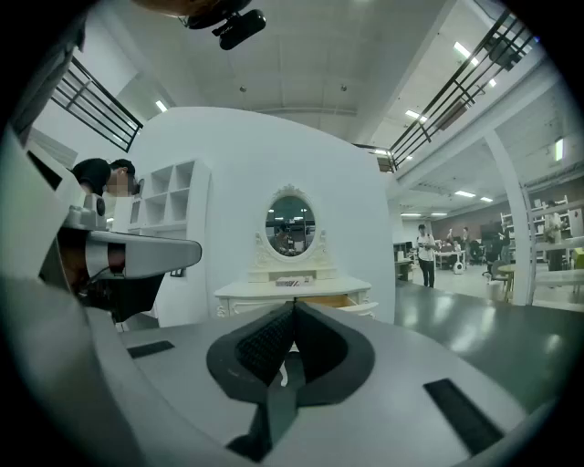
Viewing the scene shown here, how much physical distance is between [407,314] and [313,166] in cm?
303.6

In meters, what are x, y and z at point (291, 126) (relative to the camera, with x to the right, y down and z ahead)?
(-0.038, -1.285, 1.387)

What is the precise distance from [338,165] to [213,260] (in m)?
1.564

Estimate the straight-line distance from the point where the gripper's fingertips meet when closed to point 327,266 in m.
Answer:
1.116

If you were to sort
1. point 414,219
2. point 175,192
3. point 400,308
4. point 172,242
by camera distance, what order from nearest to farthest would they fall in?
point 172,242 → point 175,192 → point 400,308 → point 414,219

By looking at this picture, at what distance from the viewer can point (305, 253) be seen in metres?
1.182

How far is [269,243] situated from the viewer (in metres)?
1.188

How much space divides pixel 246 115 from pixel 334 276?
2.129 metres

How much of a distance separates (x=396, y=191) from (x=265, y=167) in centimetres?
358.8

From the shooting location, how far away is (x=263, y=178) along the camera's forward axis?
1274mm

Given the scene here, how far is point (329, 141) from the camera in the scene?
1375 mm

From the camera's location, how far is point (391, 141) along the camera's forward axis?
393.0cm

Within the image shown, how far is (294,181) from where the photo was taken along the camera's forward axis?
1277 mm

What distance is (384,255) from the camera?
1.221m

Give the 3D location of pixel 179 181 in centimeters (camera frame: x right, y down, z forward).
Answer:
(-116.0, -52.9, 109.5)

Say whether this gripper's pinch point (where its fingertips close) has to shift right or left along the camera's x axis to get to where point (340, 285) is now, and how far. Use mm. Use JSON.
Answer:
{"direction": "right", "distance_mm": 298}

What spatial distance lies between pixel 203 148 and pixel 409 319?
4064 mm

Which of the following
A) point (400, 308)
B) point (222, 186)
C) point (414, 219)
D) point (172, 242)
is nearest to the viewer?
point (172, 242)

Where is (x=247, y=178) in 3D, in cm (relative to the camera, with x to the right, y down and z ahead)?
(-46.7, -55.9, 127.3)

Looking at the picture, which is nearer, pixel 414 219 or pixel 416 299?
pixel 416 299

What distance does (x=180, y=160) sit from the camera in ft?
4.177

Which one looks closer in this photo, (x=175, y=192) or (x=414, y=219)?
(x=175, y=192)

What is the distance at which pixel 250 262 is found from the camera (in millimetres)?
1173

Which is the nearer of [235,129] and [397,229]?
[235,129]

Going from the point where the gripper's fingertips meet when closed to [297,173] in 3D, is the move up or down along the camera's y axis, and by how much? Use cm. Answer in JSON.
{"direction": "up", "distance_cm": 65.2}

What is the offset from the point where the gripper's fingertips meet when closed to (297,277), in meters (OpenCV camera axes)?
(0.031, 0.272, 0.900)

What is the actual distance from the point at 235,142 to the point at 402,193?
166.14 inches
